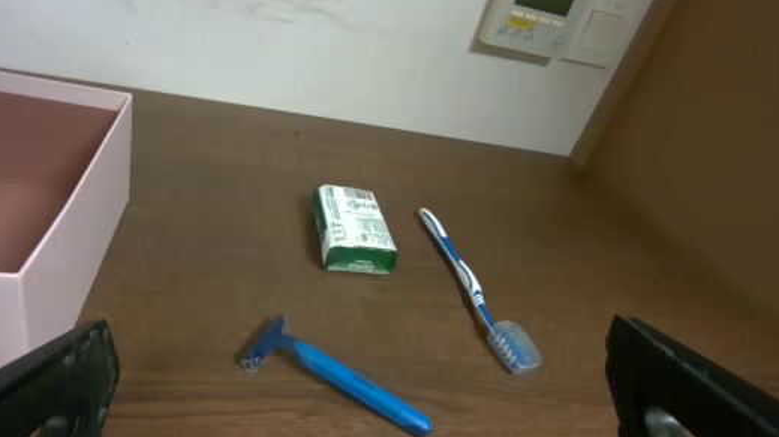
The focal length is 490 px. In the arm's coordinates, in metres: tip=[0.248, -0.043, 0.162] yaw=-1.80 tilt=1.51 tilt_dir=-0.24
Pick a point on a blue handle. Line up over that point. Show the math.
Blue handle: at (348, 380)
Going straight down, the gripper lands: below the picture
Error right in the picture ~ 0.038 m
Error up in the picture ~ 0.126 m
Picture right, in the arm's axes = (cos(yaw), sin(yaw)) = (cos(-1.80), sin(-1.80)) = (-0.227, -0.974)
Picture up, in the arm's axes = (-sin(yaw), cos(yaw)) = (0.974, -0.227)
Move = error right * picture right + error up * picture up = 0.038 * (-0.227, -0.974) + 0.126 * (0.974, -0.227) = (0.114, -0.066) m
Goal = tip + move = (0.248, -0.043) + (0.114, -0.066) = (0.362, -0.109) m
Distance to move = sqrt(0.114**2 + (-0.066)**2) = 0.132 m
Lined up before the move (within 0.02 m)? 0.132 >= 0.02, so no
